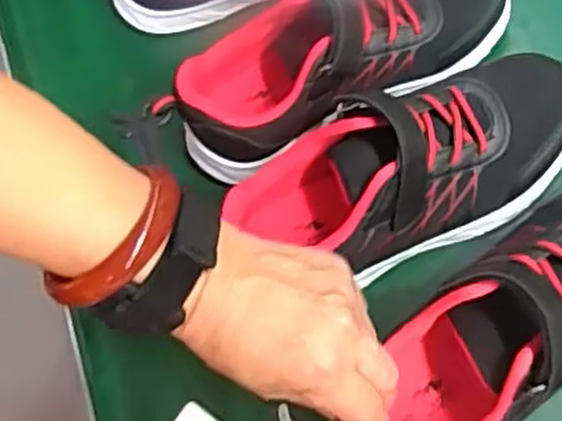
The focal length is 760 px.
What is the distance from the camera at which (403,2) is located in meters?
0.471

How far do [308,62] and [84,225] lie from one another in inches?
7.25

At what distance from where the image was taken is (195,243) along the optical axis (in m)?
0.347

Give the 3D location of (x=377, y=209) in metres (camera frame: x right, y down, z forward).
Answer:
(0.054, -0.002, 0.424)

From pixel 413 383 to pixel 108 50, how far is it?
38.3 centimetres

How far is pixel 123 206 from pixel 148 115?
0.135 meters

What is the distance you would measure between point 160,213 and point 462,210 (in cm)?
18.8

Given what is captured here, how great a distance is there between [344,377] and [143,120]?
0.655ft

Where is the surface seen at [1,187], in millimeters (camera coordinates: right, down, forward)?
(-103, -10, 304)

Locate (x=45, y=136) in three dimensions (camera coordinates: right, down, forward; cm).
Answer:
(-9.1, -3.1, 31.4)

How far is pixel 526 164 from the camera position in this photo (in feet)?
1.489

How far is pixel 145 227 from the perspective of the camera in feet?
1.141

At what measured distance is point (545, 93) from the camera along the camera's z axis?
1.486 ft

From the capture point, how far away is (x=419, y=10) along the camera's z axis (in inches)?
18.96

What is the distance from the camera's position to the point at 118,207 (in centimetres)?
33.9

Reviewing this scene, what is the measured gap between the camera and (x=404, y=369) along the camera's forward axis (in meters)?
0.440

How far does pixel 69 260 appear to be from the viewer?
33.5 centimetres
